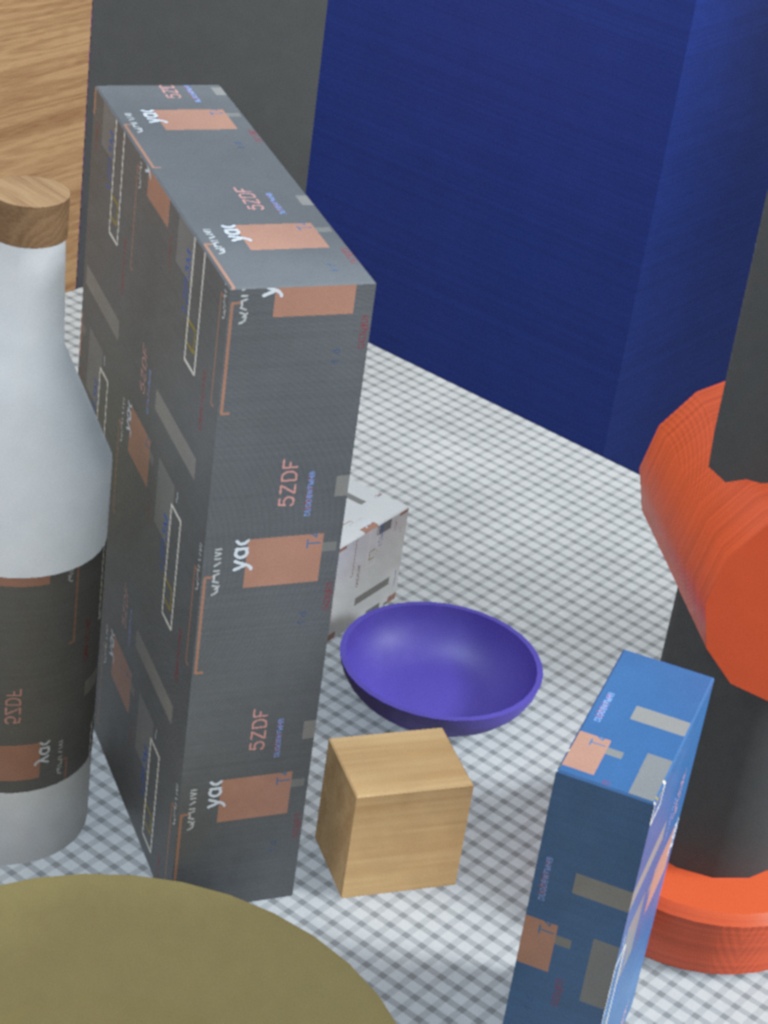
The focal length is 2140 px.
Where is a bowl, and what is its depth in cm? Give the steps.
Pixel: (440, 667)
Edges: (340, 652), (540, 685)
Size in pixels = √((540 - 340)² + (685 - 652)²) = 203 px
Actual size ≈ 10.0 cm
Distance from the camera = focal length × actual size / size in pixels = 2140 × 10.0 / 203 = 105.4 cm
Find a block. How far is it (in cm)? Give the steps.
Pixel: (393, 812)
Edges: (386, 733), (401, 890)
Size in pixels = √((401 - 386)² + (890 - 733)²) = 158 px
Actual size ≈ 7.0 cm
Distance from the camera = focal length × actual size / size in pixels = 2140 × 7.0 / 158 = 94.8 cm
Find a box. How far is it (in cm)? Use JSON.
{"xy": [607, 846], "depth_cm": 76.4}
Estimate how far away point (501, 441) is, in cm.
132.4
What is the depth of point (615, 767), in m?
0.763
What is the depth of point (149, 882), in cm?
90.0
